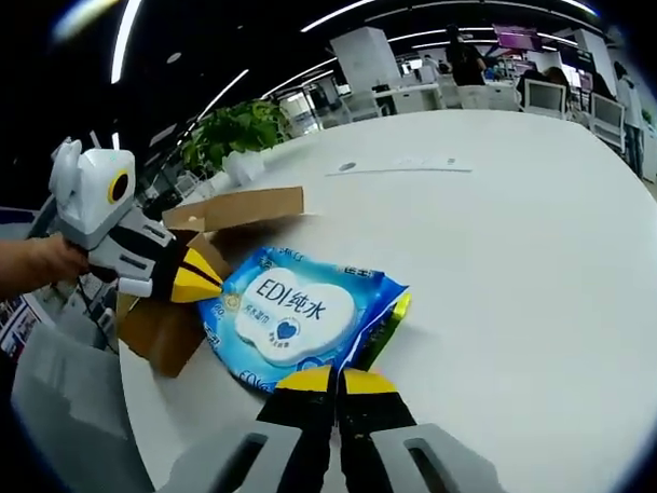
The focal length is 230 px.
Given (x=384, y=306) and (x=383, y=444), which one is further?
(x=384, y=306)

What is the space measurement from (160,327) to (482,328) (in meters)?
0.29

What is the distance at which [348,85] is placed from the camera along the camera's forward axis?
174.46 inches

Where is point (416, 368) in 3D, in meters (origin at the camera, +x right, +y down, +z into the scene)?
(0.057, 0.078, 0.124)

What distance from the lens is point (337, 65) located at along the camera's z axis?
438.3cm

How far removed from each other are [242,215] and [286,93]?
6470mm

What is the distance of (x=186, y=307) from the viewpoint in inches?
8.07

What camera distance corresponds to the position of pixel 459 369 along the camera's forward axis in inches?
4.34

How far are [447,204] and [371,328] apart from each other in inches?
7.53

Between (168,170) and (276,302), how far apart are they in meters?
6.69

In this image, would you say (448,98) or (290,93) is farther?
(290,93)

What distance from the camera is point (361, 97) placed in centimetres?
271.9

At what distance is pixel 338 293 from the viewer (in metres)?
0.16

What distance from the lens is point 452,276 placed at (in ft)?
0.55

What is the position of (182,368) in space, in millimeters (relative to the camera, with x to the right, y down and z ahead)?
(-170, 137, 196)

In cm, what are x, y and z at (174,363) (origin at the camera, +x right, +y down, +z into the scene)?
(-17.5, 12.7, 18.9)

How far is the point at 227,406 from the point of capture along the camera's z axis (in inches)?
5.72

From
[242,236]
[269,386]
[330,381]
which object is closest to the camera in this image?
[330,381]

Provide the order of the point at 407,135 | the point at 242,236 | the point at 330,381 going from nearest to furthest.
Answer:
1. the point at 330,381
2. the point at 242,236
3. the point at 407,135

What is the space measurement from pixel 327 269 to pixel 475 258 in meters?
0.13

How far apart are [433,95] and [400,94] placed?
0.57 m

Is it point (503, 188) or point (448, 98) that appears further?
point (448, 98)

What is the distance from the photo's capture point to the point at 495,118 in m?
0.47
